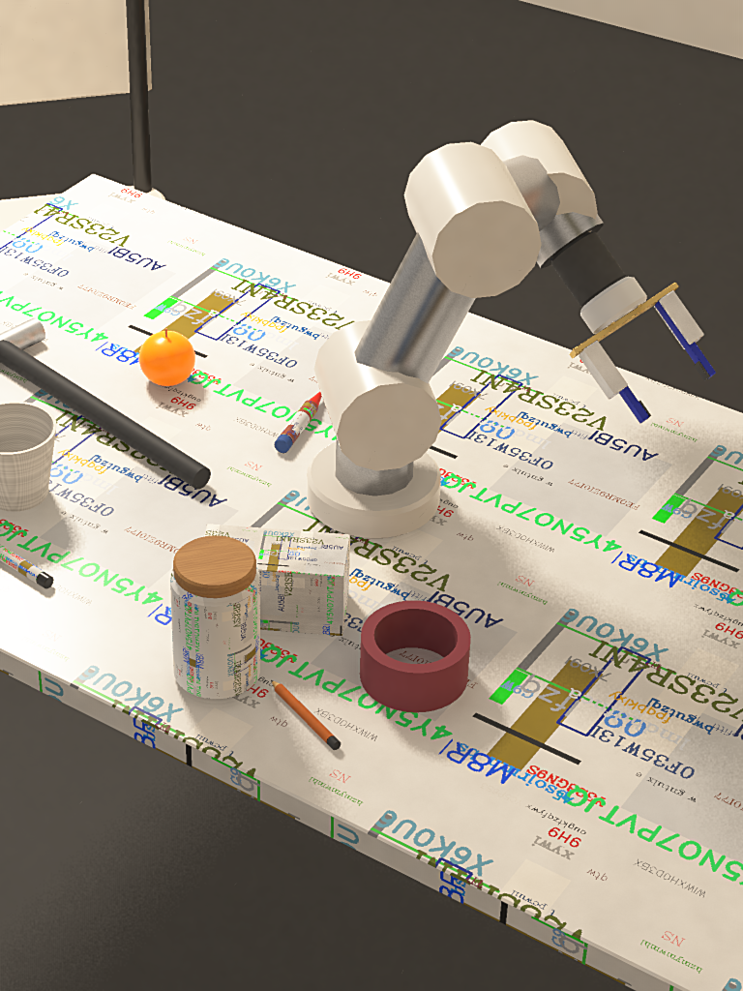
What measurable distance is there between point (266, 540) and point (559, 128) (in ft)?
8.909

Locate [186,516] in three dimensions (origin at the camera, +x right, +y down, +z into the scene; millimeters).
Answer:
(-186, 21, 2166)

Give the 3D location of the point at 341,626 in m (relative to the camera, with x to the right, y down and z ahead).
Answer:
(-0.028, 0.123, 2.021)

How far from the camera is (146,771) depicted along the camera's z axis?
3.022m

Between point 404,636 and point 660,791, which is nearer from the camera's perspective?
point 660,791

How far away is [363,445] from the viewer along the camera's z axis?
6.828 feet

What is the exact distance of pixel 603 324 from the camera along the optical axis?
86.20 inches

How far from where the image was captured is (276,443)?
2249 millimetres

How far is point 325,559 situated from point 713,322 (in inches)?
83.59

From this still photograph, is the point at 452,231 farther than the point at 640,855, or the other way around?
the point at 452,231

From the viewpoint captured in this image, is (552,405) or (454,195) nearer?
(454,195)

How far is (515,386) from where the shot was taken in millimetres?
2364

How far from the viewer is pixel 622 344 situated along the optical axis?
3916 millimetres

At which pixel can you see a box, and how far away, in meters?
(298, 577), 1.989 meters

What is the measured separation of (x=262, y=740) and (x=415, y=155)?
270.6cm

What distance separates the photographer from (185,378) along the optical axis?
2334mm

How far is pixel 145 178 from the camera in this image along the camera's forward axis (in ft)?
11.042

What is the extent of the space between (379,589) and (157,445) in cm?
30.0
